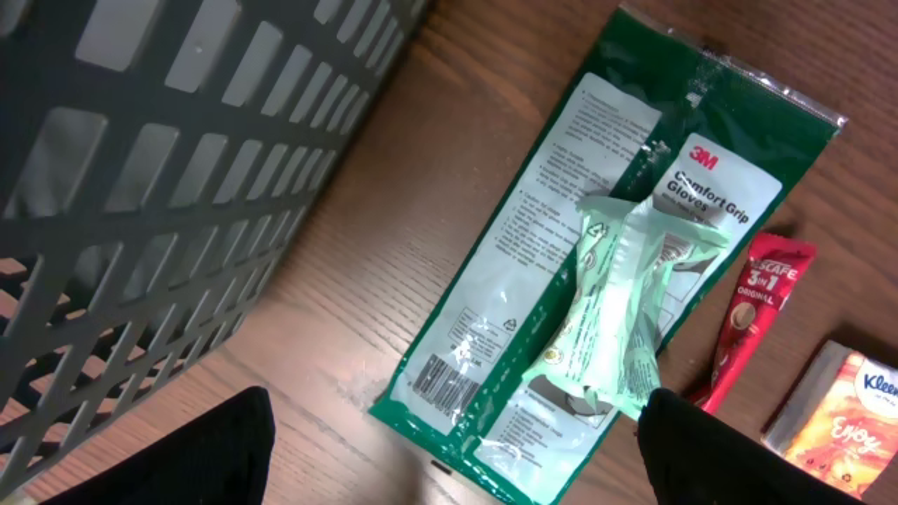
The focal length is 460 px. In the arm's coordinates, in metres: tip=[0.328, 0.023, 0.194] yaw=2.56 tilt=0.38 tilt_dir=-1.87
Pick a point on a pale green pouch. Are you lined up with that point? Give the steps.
Pale green pouch: pixel (599, 365)
Where the gripper would land: (484, 279)
Gap right in the picture ≈ 0.064 m
Gap up in the picture ≈ -0.039 m
Picture right, in the arm's axes = (cos(yaw), sin(yaw)) = (cos(2.56), sin(2.56)) = (-0.836, 0.549)
Picture up, in the arm's axes = (-sin(yaw), cos(yaw)) = (-0.549, -0.836)
Move = gap right × picture right + gap up × picture up = 0.064 × (-0.836, 0.549) + (-0.039) × (-0.549, -0.836) = (-0.032, 0.068) m
Target = tip + move = (0.328, 0.023) + (-0.032, 0.068) = (0.296, 0.091) m
Distance to move = √((-0.032)² + 0.068²) = 0.075 m
Lined up (within 0.02 m)? 0.075 ≥ 0.02, so no
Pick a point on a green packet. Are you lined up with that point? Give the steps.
Green packet: pixel (678, 128)
Where the gripper would land: (484, 279)
Gap right in the picture ≈ 0.110 m
Gap up in the picture ≈ 0.091 m
Picture right, in the arm's axes = (cos(yaw), sin(yaw)) = (cos(2.56), sin(2.56)) = (-0.836, 0.549)
Picture up, in the arm's axes = (-sin(yaw), cos(yaw)) = (-0.549, -0.836)
Move = gap right × picture right + gap up × picture up = 0.110 × (-0.836, 0.549) + 0.091 × (-0.549, -0.836) = (-0.142, -0.016) m
Target = tip + move = (0.328, 0.023) + (-0.142, -0.016) = (0.186, 0.007) m
Distance to move = √((-0.142)² + (-0.016)²) = 0.143 m
Lined up (within 0.02 m)? 0.143 ≥ 0.02, so no
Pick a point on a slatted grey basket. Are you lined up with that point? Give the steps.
Slatted grey basket: pixel (185, 104)
Where the gripper would land: (484, 279)
Gap right in the picture ≈ -0.069 m
Gap up in the picture ≈ 0.069 m
Picture right, in the arm's axes = (cos(yaw), sin(yaw)) = (cos(2.56), sin(2.56)) = (-0.836, 0.549)
Picture up, in the arm's axes = (-sin(yaw), cos(yaw)) = (-0.549, -0.836)
Move = gap right × picture right + gap up × picture up = -0.069 × (-0.836, 0.549) + 0.069 × (-0.549, -0.836) = (0.020, -0.096) m
Target = tip + move = (0.328, 0.023) + (0.020, -0.096) = (0.348, -0.073) m
Distance to move = √(0.020² + (-0.096)²) = 0.098 m
Lined up (within 0.02 m)? 0.098 ≥ 0.02, so no
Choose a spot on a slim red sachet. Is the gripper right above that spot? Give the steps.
Slim red sachet: pixel (780, 257)
Where the gripper would land: (484, 279)
Gap right in the picture ≈ 0.169 m
Gap up in the picture ≈ 0.018 m
Picture right, in the arm's axes = (cos(yaw), sin(yaw)) = (cos(2.56), sin(2.56)) = (-0.836, 0.549)
Picture up, in the arm's axes = (-sin(yaw), cos(yaw)) = (-0.549, -0.836)
Move = gap right × picture right + gap up × picture up = 0.169 × (-0.836, 0.549) + 0.018 × (-0.549, -0.836) = (-0.151, 0.078) m
Target = tip + move = (0.328, 0.023) + (-0.151, 0.078) = (0.177, 0.101) m
Distance to move = √((-0.151)² + 0.078²) = 0.170 m
Lined up (within 0.02 m)? 0.170 ≥ 0.02, so no
